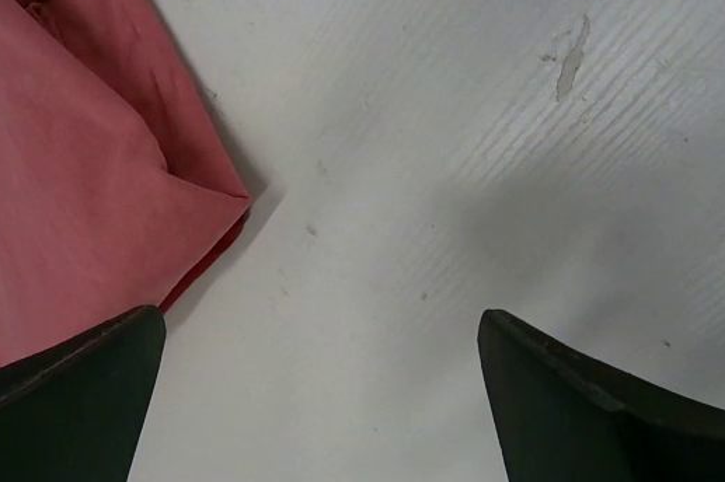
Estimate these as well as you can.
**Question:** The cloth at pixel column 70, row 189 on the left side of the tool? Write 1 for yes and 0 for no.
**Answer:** 1

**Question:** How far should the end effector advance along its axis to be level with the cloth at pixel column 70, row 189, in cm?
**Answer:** 10.4

